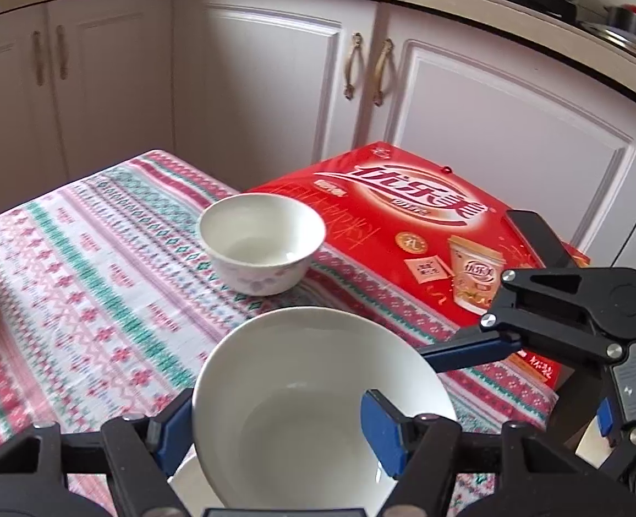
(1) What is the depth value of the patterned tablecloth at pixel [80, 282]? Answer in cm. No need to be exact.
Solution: It's about 34 cm away.
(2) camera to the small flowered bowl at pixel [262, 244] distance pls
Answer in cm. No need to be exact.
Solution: It's about 40 cm away.
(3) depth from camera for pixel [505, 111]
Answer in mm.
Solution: The camera is 653 mm from pixel [505, 111].
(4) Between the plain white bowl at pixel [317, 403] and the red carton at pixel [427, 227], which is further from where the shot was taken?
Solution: The red carton is further away.
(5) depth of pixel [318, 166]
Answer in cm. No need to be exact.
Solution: 60 cm from the camera.
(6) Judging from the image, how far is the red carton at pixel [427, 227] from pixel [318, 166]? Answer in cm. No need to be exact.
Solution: They're about 19 cm apart.
